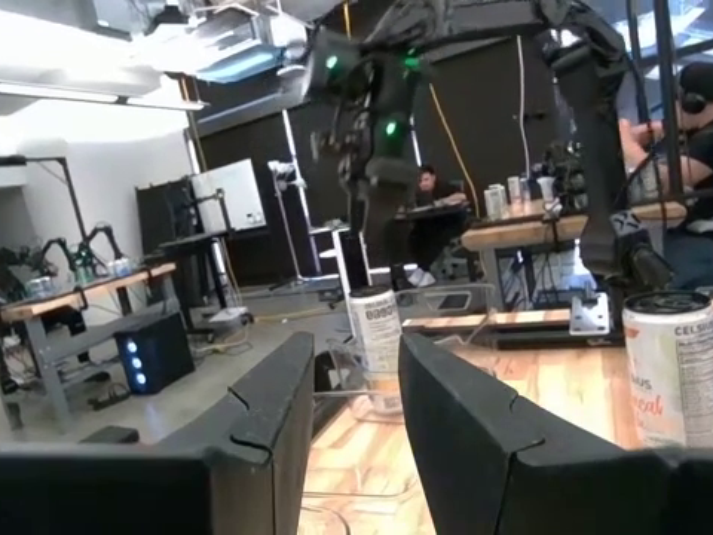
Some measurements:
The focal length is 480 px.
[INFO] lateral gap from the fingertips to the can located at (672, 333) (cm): right 24
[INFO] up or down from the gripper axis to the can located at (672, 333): down
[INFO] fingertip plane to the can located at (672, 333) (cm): 20
